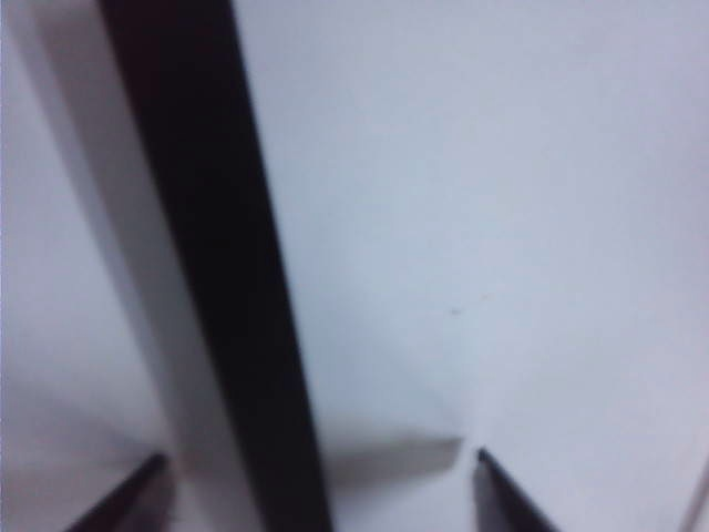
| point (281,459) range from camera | 9.9 centimeters |
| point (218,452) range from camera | 9.7 centimeters |
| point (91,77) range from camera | 6.6 centimeters |
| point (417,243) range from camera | 8.6 centimeters |
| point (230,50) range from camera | 6.9 centimeters |
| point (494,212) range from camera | 8.7 centimeters |
